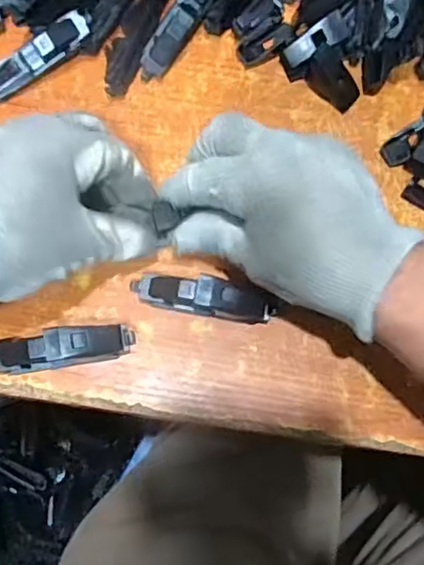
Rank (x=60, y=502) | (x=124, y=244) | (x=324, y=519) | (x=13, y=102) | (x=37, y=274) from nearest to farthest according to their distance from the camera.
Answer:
(x=37, y=274) < (x=124, y=244) < (x=13, y=102) < (x=324, y=519) < (x=60, y=502)

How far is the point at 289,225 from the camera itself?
0.285 m

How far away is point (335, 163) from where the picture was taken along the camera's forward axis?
296 millimetres

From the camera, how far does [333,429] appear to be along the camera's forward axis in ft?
1.086

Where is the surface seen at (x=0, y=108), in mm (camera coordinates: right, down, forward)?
(-133, -109, 381)

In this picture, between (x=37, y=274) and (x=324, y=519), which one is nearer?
(x=37, y=274)

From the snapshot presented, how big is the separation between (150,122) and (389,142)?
14.9 cm

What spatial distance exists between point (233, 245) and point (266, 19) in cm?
16.8

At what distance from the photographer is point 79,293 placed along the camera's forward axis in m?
0.349

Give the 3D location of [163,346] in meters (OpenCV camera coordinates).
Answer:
(-0.028, 0.037, 0.342)

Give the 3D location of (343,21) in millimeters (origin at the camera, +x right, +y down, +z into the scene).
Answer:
(82, -162, 386)

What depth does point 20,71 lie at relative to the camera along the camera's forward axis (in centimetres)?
37.0

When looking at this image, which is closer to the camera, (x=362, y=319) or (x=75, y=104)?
(x=362, y=319)

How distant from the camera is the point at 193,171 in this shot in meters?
0.321

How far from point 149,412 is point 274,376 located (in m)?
0.074

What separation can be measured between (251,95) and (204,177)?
107 mm

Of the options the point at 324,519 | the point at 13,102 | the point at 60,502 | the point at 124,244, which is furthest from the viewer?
the point at 60,502

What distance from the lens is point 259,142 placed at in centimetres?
30.2

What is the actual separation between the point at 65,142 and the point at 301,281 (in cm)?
12.9

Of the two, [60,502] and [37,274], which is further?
[60,502]

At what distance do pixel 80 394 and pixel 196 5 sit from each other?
24.6 cm

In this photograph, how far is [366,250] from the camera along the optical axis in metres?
0.279

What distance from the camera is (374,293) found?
0.276 meters
